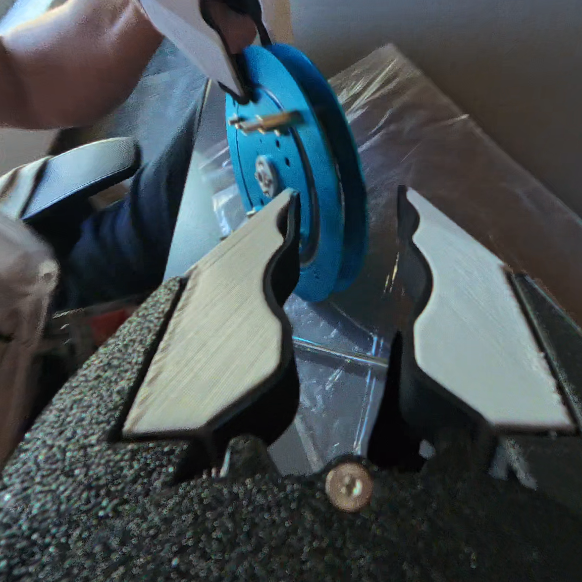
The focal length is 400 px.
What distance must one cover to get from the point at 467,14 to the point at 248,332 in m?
0.324

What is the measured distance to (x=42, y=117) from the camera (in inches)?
16.30

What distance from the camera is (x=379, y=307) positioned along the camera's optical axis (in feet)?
0.689

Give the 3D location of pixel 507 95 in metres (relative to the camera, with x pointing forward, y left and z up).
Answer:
(0.227, -0.142, 0.128)

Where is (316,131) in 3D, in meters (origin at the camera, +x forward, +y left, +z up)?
(0.143, -0.010, 0.061)

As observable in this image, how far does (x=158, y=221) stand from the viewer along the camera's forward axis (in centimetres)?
47.6

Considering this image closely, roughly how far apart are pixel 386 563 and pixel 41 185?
25.80 inches

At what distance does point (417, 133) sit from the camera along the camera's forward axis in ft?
0.794

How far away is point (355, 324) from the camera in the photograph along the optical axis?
212 millimetres

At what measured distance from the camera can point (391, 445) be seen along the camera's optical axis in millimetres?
185

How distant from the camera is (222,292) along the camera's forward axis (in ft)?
0.305

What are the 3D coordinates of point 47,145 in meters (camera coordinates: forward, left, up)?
(1.741, 0.975, 0.615)

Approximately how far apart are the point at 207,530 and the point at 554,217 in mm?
212

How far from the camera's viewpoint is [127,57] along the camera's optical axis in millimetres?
344

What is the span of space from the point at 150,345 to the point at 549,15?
0.335 metres

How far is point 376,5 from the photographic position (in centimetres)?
30.9

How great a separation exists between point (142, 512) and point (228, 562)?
13 millimetres
